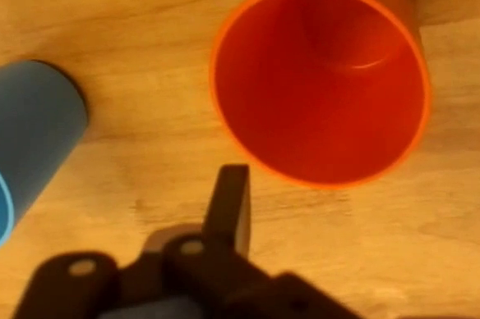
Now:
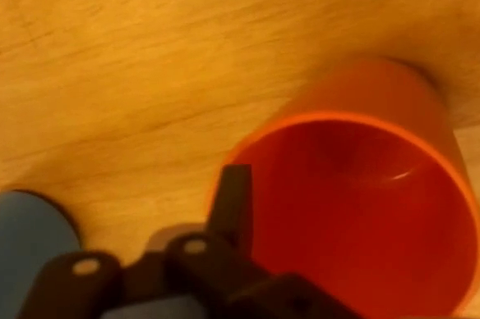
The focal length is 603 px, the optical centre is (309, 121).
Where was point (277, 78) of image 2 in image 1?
out of view
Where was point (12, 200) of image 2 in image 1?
[28, 69]
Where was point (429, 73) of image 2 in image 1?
out of view
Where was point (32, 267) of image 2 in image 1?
[47, 123]
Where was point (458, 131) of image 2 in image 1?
[422, 28]
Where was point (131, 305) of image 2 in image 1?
on the gripper
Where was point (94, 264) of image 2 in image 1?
on the gripper
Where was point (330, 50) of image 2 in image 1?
out of view
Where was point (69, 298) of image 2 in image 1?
on the gripper
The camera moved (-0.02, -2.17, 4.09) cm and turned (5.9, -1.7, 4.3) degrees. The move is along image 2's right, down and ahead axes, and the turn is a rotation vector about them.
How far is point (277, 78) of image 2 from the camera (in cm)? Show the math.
Same point in image 1: out of view, so can't triangulate
Depth ≈ 24.1 cm
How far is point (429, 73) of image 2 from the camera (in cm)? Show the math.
Same point in image 1: out of view, so can't triangulate
Depth ≈ 22.7 cm
